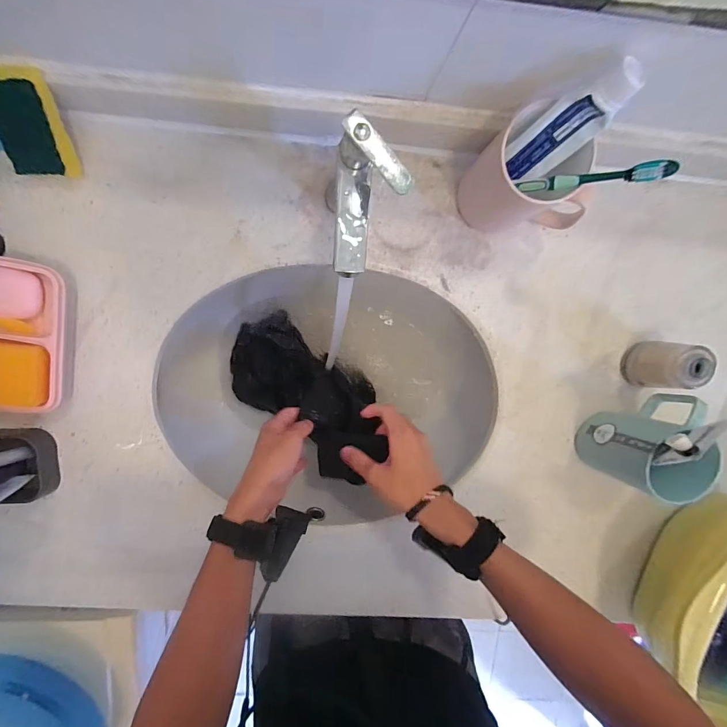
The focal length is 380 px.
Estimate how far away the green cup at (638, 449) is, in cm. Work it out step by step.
Endpoints: (574, 449), (720, 449)
True span ≈ 16.3 cm
Span in pixels = 720 − 574 = 146 px
Distance = focal length × true span ÷ span in pixels = 380 × 16.3 ÷ 146 = 42.4 cm
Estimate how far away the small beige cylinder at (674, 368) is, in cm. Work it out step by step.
Endpoints: (619, 363), (716, 366)
True span ≈ 11.2 cm
Span in pixels = √((716 − 619)² + (366 − 363)²) = 97 px
Distance = focal length × true span ÷ span in pixels = 380 × 11.2 ÷ 97 = 43.9 cm
